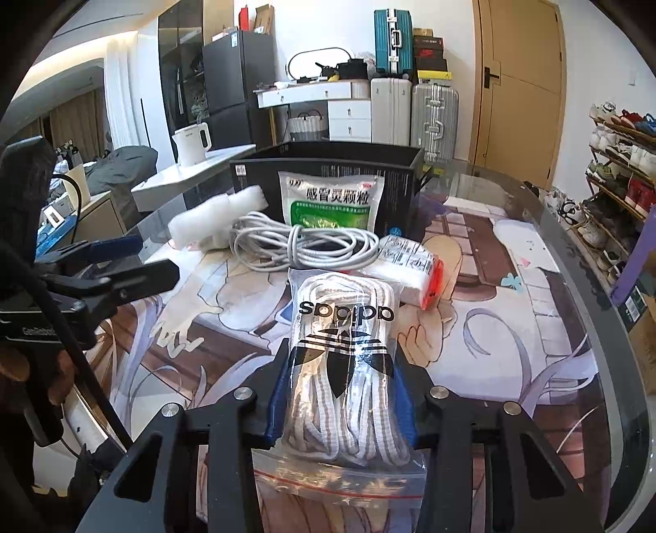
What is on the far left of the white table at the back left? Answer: A white electric kettle
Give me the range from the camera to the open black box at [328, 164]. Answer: 179 mm
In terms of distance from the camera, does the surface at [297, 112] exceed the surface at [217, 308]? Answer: Yes
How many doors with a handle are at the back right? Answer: There is one door.
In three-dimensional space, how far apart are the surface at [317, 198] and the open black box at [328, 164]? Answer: 29 mm
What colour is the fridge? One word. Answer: Black
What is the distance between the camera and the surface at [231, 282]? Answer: 192 mm
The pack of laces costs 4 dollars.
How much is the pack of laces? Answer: The pack of laces costs 4 dollars.
